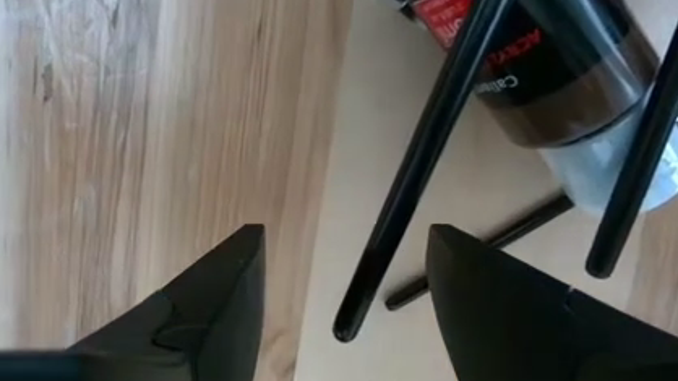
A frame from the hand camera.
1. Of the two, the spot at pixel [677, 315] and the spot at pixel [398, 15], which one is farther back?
spot at pixel [677, 315]
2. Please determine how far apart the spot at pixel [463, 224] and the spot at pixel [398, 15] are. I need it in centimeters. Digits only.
5.6
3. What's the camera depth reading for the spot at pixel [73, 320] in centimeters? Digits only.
13.0
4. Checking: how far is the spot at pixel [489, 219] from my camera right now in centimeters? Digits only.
14.2
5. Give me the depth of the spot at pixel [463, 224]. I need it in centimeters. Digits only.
14.1
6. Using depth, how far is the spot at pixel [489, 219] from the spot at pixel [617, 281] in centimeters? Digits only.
4.4
